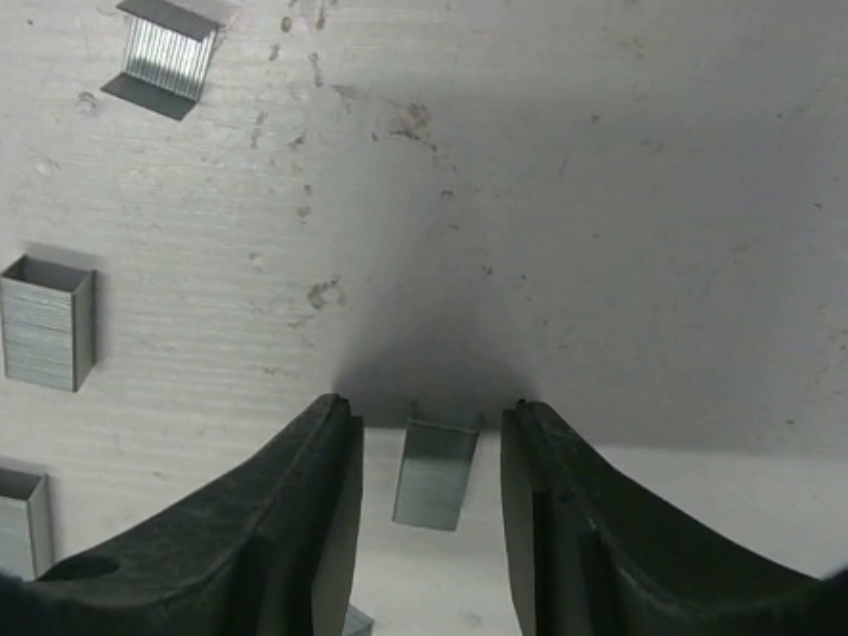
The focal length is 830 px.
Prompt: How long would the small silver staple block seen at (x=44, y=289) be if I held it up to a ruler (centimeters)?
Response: 2.2

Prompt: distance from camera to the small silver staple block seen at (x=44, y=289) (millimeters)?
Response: 132

